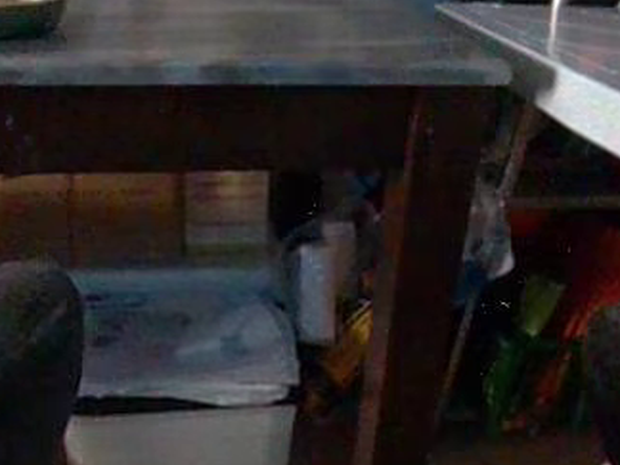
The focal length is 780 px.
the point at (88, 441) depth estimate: 991 mm
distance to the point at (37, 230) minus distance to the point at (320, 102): 488 mm
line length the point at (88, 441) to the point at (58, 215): 318 mm
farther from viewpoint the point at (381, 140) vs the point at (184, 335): the point at (184, 335)
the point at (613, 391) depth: 95 mm
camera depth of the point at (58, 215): 1084 mm
